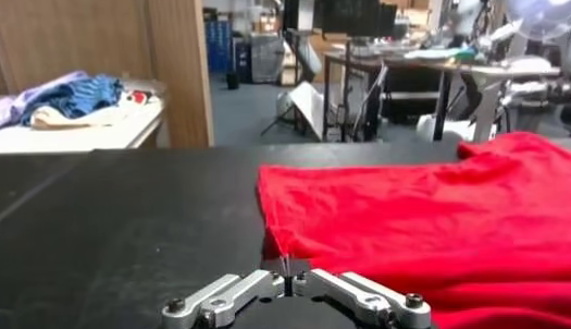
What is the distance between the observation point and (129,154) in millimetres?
555

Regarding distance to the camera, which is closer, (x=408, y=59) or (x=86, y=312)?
(x=86, y=312)

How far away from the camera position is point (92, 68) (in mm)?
1251

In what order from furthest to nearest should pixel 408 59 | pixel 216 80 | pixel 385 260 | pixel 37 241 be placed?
1. pixel 216 80
2. pixel 408 59
3. pixel 37 241
4. pixel 385 260

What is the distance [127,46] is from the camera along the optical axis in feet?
4.16

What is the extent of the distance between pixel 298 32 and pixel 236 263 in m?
2.91

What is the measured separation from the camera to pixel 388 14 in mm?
3866

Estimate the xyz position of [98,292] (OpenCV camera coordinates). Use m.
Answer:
(-0.143, 0.097, 0.262)

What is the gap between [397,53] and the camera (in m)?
2.33

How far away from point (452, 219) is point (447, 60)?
1614 millimetres

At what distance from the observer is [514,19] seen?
4.960 feet

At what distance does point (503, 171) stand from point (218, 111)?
4143 millimetres

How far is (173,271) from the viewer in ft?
0.95

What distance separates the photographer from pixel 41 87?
76.4 centimetres

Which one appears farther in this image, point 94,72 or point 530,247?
point 94,72

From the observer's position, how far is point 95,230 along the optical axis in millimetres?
347

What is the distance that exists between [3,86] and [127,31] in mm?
454

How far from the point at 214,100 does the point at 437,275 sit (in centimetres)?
492.2

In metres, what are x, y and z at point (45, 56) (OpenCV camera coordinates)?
(-0.819, -0.368, 1.189)

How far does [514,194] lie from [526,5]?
142.0 cm

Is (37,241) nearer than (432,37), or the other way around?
(37,241)

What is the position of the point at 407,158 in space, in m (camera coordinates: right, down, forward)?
(0.182, -0.009, 0.545)

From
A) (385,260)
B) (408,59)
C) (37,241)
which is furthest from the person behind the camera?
(408,59)
